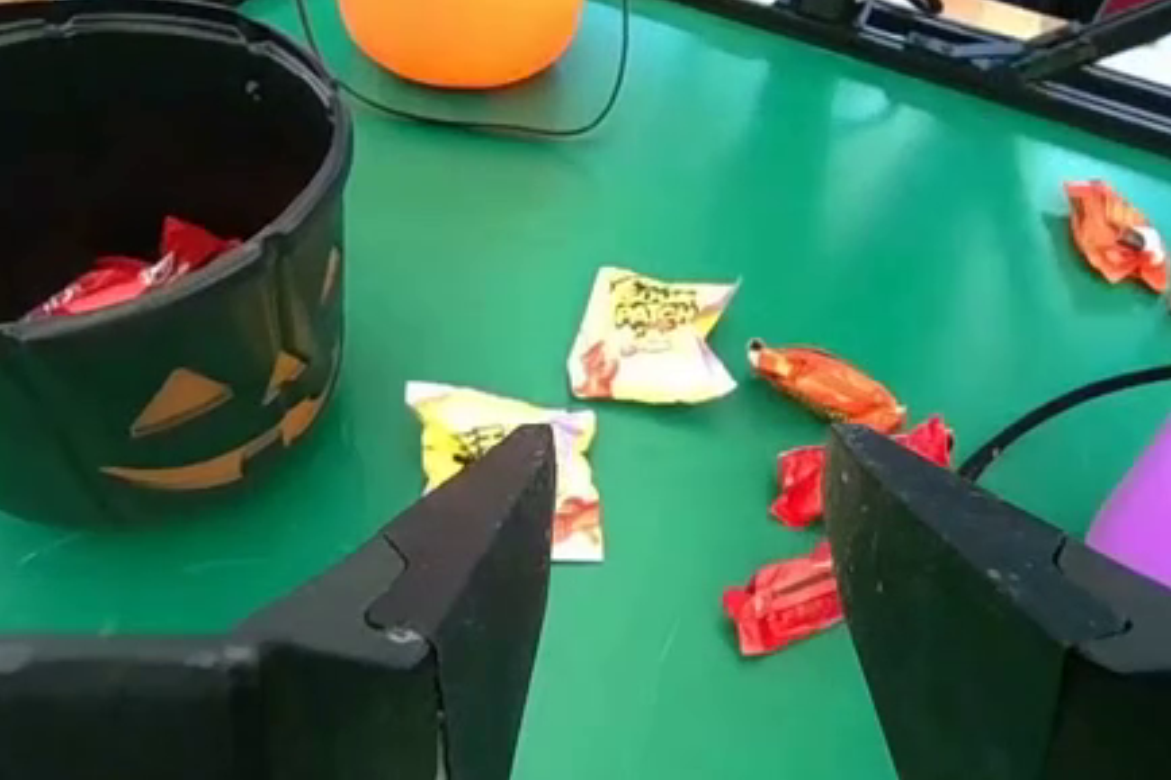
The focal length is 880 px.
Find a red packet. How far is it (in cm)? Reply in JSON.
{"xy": [783, 605], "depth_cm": 31.8}
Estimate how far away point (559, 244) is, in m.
0.457
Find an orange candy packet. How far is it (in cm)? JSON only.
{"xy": [1121, 241], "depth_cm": 49.0}
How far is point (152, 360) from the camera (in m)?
0.239
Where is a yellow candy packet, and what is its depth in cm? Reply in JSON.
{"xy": [640, 360], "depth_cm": 38.9}
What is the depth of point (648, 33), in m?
0.617
